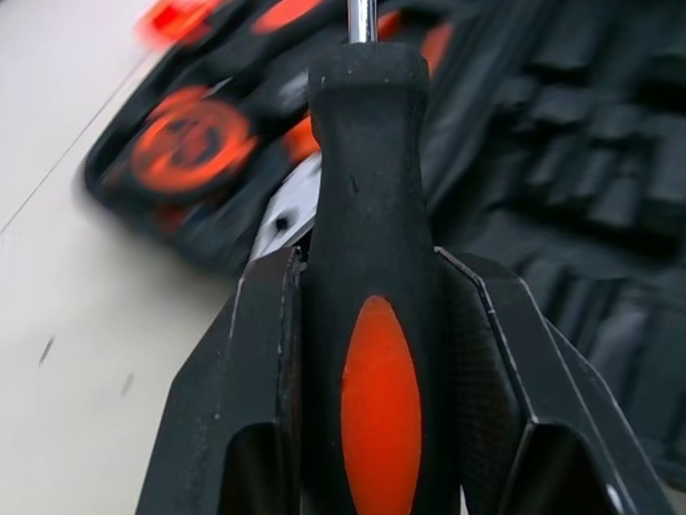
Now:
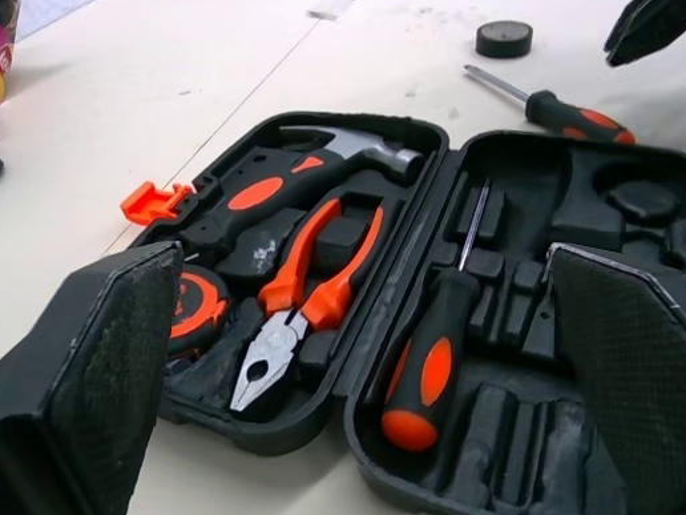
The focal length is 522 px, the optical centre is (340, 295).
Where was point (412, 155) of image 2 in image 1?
out of view
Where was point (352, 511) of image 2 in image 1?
hidden
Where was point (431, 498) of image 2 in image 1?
hidden
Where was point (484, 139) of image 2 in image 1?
out of view
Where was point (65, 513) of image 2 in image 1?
on the gripper
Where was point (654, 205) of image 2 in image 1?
out of view
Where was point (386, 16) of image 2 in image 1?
out of view
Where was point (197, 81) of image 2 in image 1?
out of view
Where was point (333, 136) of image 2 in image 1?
out of view
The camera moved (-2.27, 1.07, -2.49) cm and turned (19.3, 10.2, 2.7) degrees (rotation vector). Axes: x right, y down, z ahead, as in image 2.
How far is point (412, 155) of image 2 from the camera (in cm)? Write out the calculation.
In image 1: out of view, so can't triangulate
Estimated depth ≈ 32.6 cm
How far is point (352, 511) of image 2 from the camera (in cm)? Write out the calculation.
In image 1: hidden, so can't triangulate
Estimated depth ≈ 21.8 cm
